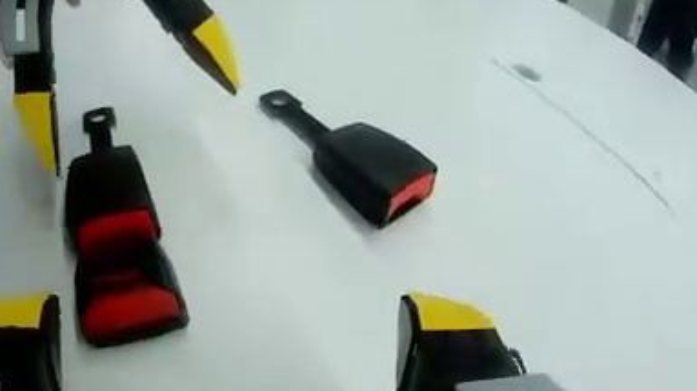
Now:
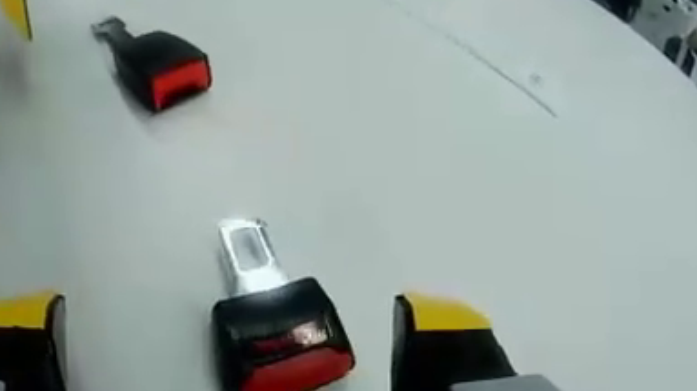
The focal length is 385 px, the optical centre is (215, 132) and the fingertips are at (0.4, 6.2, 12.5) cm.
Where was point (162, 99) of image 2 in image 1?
[392, 212]
